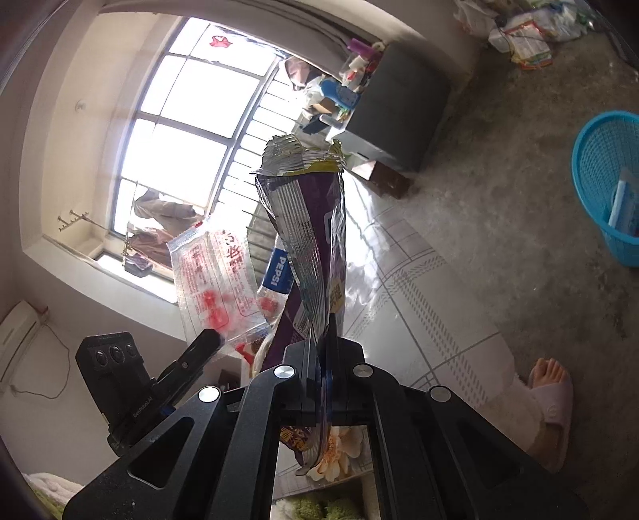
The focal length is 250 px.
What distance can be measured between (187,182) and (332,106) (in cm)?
176.3

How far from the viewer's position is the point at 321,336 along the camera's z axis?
9.7cm

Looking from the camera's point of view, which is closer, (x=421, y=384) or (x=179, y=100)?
(x=421, y=384)

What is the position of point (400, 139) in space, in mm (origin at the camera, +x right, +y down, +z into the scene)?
(333, -557, 973)

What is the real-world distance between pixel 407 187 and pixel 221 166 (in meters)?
1.96

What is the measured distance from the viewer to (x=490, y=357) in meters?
0.12

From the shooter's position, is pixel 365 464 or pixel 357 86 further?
pixel 357 86

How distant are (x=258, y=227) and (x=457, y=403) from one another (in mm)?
2583

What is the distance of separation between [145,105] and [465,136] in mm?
3017

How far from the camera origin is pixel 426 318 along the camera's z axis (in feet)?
0.55

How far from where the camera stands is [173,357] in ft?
4.29

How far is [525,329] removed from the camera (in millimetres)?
415

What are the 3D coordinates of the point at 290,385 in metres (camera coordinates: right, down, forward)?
(-0.013, 0.044, 0.080)

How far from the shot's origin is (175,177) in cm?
218.1

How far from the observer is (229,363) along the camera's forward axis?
139.9cm

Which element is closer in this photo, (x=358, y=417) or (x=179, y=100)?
(x=358, y=417)

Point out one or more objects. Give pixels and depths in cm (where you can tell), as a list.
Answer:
- blue mesh basket (599, 180)
- purple snack bag (312, 248): 8.9 cm

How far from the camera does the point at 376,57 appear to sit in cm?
83.8
